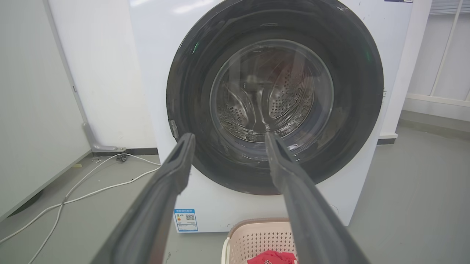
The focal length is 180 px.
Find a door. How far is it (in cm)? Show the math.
Position in the image: (359, 110)
Edge pixels: (166, 97), (382, 97)
Size in the image = 382 − 166 = 216 px
Real size ≈ 49.0 cm
Depth = focal length × real size ÷ size in the image = 180 × 49.0 ÷ 216 = 40.8 cm
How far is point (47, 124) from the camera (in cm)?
85.2
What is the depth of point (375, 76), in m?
0.378
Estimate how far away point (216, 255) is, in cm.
58.5
